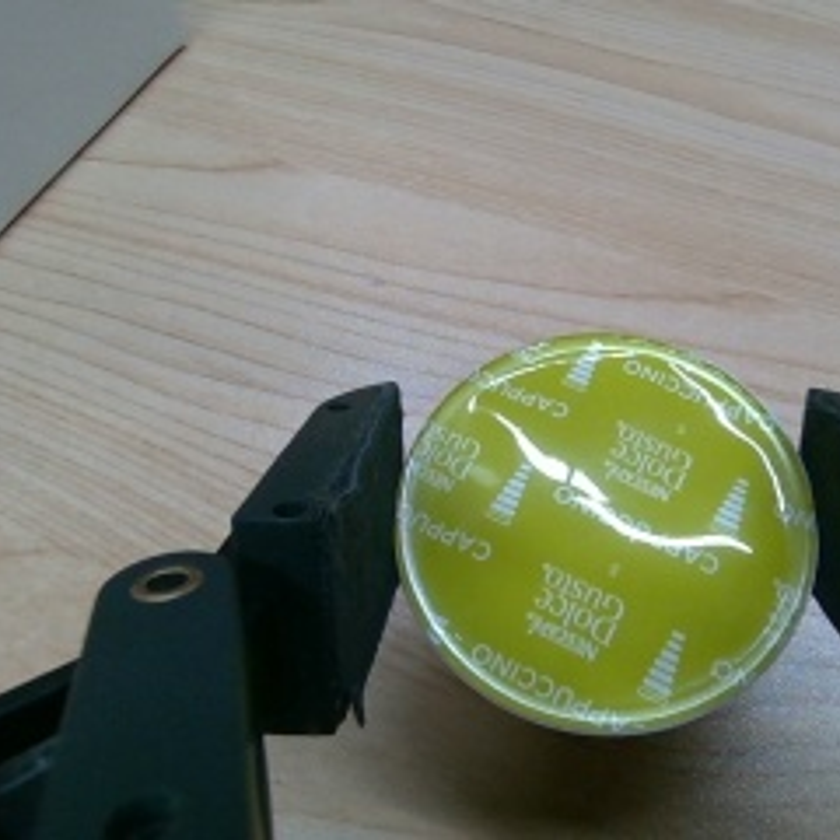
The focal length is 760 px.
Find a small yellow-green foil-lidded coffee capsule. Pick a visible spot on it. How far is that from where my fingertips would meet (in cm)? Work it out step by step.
Where the fingertips would meet: at (597, 478), depth ~ 11.2 cm
Small yellow-green foil-lidded coffee capsule: at (607, 533), depth ~ 8.3 cm
Ahead = object depth - fingertip depth = 8.3 - 11.2 = -2.9 cm
Right of the fingertips ~ -0.1 cm
Down from the fingertips ~ 0.4 cm
Straight-line distance = sqrt(ahead**2 + right**2 + down**2) = sqrt((-2.9)**2 + (-0.1)**2 + 0.4**2) = 2.9 cm
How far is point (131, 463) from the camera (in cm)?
13.5
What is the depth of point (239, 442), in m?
0.139
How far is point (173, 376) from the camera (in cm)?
14.5
